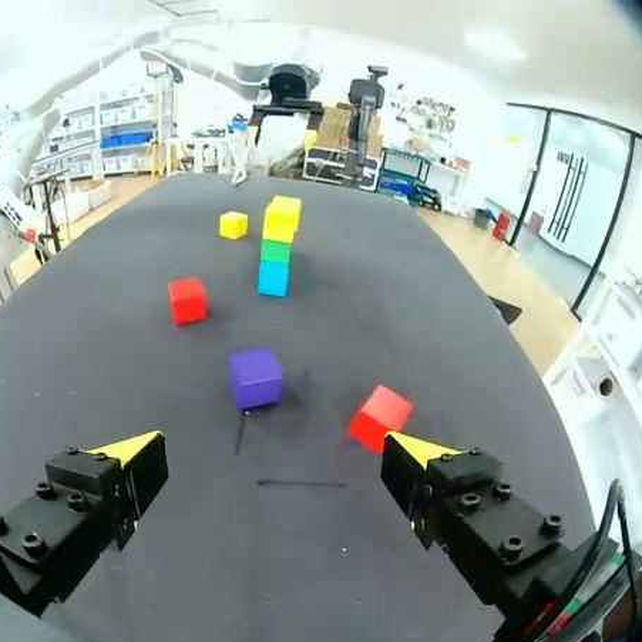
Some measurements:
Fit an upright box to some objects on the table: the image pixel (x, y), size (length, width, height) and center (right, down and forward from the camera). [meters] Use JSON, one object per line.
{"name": "purple cube", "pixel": [255, 375], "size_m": [0.033, 0.030, 0.029], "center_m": [-0.046, 0.042, 0.205]}

